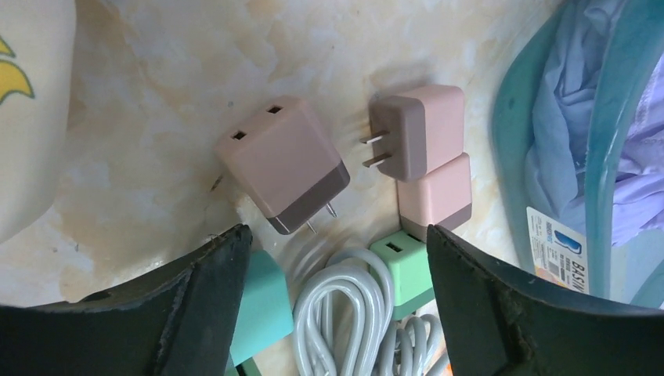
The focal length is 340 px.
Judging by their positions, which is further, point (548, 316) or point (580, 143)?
point (580, 143)

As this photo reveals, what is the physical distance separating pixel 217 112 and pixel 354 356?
0.145 meters

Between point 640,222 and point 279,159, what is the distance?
1.050 ft

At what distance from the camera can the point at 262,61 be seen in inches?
5.57

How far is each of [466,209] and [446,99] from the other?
0.237ft

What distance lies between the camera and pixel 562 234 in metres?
0.230

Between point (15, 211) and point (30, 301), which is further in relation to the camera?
point (30, 301)

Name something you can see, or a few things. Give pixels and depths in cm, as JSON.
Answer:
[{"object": "pink plug", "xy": [282, 163], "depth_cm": 13.2}, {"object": "green plug", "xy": [403, 270], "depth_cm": 19.5}, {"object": "tabletop", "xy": [156, 94], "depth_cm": 12.5}]

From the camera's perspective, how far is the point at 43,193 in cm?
9.4

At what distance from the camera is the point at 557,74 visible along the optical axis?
23.4cm

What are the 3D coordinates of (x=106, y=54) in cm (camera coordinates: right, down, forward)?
(-7.8, -4.5, 11.3)

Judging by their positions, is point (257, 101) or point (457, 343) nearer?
point (457, 343)

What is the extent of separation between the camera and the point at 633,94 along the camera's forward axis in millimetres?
154

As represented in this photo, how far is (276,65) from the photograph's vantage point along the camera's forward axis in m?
0.145

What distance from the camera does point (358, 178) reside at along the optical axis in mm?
189

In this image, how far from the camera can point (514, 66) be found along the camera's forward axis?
0.757ft

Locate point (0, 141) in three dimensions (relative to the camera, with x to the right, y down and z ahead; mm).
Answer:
(-79, -11, 78)

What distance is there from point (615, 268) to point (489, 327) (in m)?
0.407
